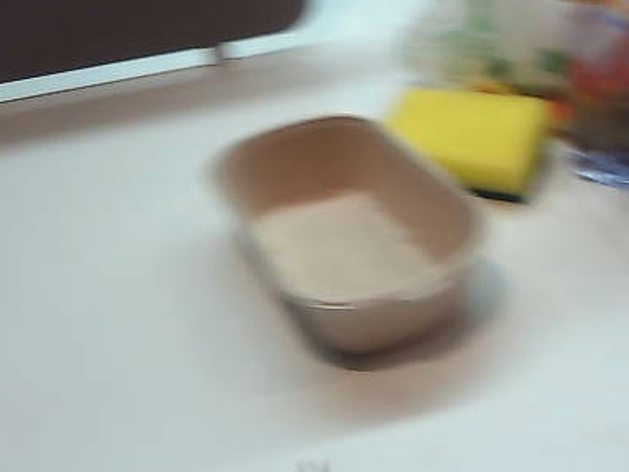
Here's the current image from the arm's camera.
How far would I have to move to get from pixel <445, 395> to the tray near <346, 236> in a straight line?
Roughly 14 centimeters
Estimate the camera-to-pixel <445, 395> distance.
Roughly 32 centimeters
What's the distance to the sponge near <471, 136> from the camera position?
Roughly 45 centimeters
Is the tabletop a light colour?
Yes, the tabletop is a whitish colour.
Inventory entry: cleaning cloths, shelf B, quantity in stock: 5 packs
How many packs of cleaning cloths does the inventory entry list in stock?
The entry lists 5 packs of cleaning cloths in stock.
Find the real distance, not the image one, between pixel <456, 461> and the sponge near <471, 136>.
Roughly 22 centimeters
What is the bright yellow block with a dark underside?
It looks like a sponge.
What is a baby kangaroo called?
A joey
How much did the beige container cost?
The photo doesn't show a price, so I can't tell what it cost.
